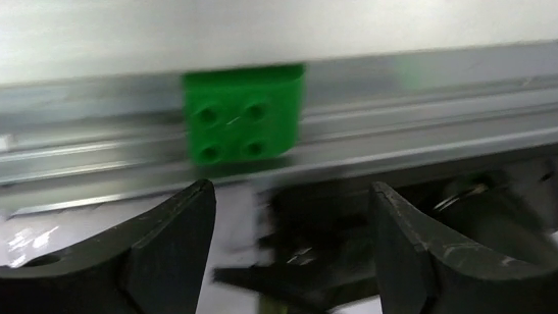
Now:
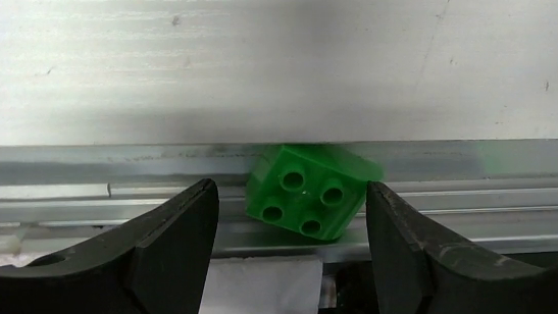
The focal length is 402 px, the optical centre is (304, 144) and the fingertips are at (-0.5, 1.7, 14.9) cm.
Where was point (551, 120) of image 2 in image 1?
[456, 29]
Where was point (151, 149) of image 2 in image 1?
[56, 90]
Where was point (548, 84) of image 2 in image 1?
out of view
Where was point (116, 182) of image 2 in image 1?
[22, 133]
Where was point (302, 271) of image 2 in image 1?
[235, 203]
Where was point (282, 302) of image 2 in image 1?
[219, 235]
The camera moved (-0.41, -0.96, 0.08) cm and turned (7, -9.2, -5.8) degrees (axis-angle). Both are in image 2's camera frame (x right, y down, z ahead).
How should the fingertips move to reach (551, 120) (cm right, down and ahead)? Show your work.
Match in image 1: (456, 29)
Lens distortion: small
With the camera's turn undone = (456, 29) rotated by (-7, 9.2, 5.8) degrees = (539, 94)
Shift in y = 94 - 120 = -26 px
Pixels from centre = 94 - 144 = -50 px
Depth = (focal length · move down - pixels from centre · move ahead) / shift = (402 · (-0.96) - (-50) · 0.08) / (-26) = (-385.92 - (-4)) / (-26) = -381.92 / (-26) = 14.7 cm
Right of the camera = (x - centre x) · depth / focal length = (551 - 304) · 14.7 / 402 = 9.0 cm
Down from the camera = (y - centre y) · depth / focal length = (120 - 144) · 14.7 / 402 = -0.9 cm
From the fingertips = (right, down, depth) - fingertips = (9.0, -0.9, 14.7) - (-0.5, 1.7, 14.9) = (9.5, -2.6, -0.2) cm
Between the fingers? no
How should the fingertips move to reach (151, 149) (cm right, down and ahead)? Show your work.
Match in image 1: (56, 90)
Lens distortion: small
With the camera's turn undone = (56, 90) rotated by (-7, 9.2, 5.8) degrees = (143, 122)
Shift in y = 122 - 149 = -27 px
Pixels from centre = 122 - 144 = -22 px
Depth = (focal length · move down - pixels from centre · move ahead) / shift = (402 · (-0.96) - (-22) · 0.08) / (-27) = (-385.92 - (-1.76)) / (-27) = -384.16 / (-27) = 14.2 cm
Right of the camera = (x - centre x) · depth / focal length = (151 - 304) · 14.2 / 402 = -5.4 cm
Down from the camera = (y - centre y) · depth / focal length = (149 - 144) · 14.2 / 402 = 0.2 cm
From the fingertips = (right, down, depth) - fingertips = (-5.4, 0.2, 14.2) - (-0.5, 1.7, 14.9) = (-4.9, -1.5, -0.7) cm
Between the fingers? maybe
